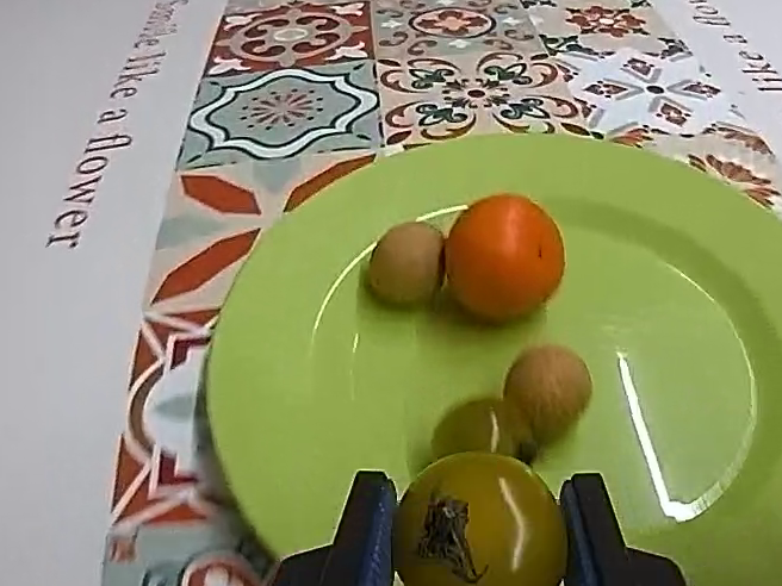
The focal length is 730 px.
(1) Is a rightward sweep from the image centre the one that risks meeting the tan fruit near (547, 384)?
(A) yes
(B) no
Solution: (A)
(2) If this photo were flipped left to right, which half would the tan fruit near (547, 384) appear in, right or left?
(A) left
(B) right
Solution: (A)
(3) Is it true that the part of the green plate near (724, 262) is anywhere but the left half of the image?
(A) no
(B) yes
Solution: (B)
